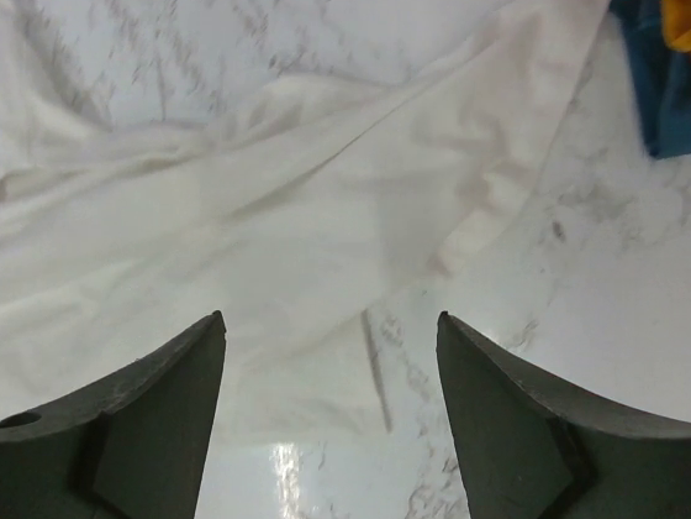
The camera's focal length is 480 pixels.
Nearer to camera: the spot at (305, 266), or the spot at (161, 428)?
The spot at (161, 428)
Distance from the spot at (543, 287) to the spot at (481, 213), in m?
Approximately 0.056m
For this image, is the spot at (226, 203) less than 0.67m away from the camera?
Yep
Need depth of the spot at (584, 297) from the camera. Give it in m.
Approximately 0.278m
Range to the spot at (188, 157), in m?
Approximately 0.318m
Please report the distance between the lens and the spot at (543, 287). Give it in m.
Approximately 0.281m
